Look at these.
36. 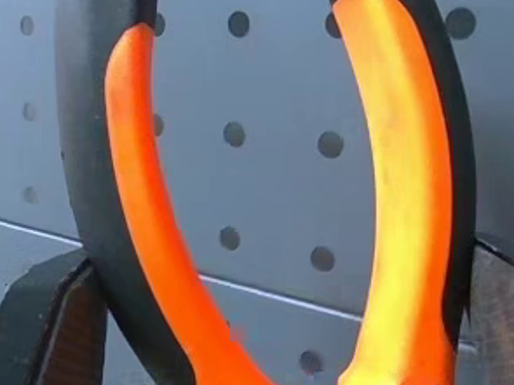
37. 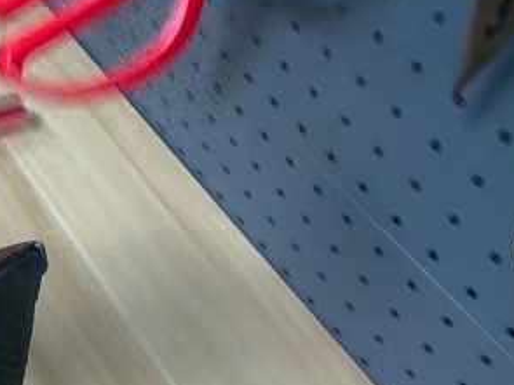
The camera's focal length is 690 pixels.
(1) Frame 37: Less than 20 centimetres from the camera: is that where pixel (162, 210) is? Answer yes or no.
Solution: No
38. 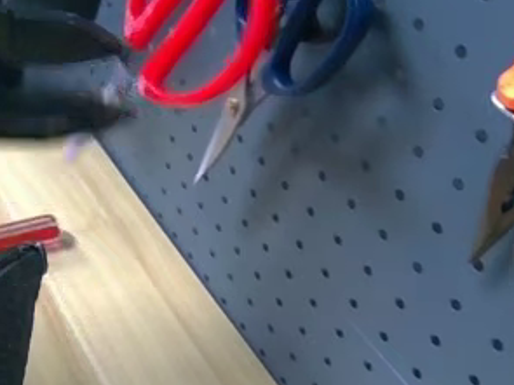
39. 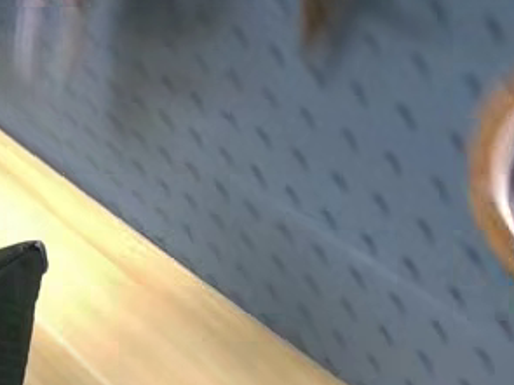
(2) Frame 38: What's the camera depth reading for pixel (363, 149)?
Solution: ~32.1 centimetres
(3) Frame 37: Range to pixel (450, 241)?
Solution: ~30.4 centimetres
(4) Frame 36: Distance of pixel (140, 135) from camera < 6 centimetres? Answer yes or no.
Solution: No
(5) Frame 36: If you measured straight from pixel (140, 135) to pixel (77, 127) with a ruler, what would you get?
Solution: ~0.8 centimetres
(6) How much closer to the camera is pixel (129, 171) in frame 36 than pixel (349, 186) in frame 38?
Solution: 25.1 centimetres
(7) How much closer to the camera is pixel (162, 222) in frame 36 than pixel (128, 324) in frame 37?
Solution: 29.1 centimetres
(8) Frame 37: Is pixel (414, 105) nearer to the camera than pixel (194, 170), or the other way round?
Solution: Pixel (414, 105)
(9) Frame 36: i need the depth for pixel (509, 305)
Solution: ~8.6 centimetres
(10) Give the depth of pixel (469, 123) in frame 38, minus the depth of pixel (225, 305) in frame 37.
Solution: -12.7 centimetres
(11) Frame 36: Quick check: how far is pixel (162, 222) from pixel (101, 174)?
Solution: ~0.9 centimetres
